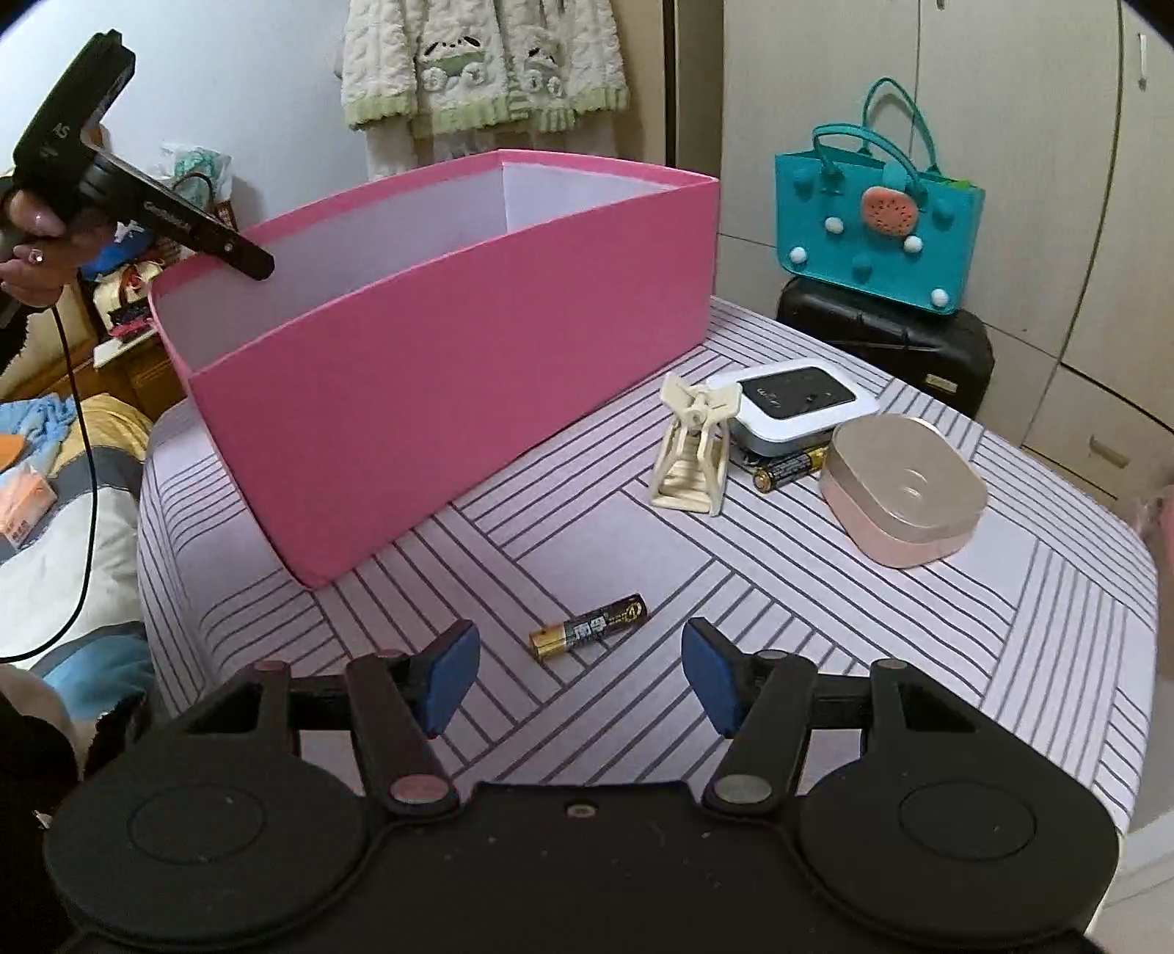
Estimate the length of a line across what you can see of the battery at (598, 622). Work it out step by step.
Real span ~ 4.5 cm
Edges: (532, 648), (645, 605)
Span in the image = sqrt((645 - 532)**2 + (648 - 605)**2) = 121 px
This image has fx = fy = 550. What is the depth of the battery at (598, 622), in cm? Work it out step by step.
Depth = focal length * real span / span in the image = 550 * 4.5 / 121 = 20.5 cm
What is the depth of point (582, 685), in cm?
18.8
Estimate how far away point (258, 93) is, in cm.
92.8
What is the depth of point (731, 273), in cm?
102.6
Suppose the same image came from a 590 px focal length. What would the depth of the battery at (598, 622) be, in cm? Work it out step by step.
Depth = focal length * real span / span in the image = 590 * 4.5 / 121 = 21.9 cm
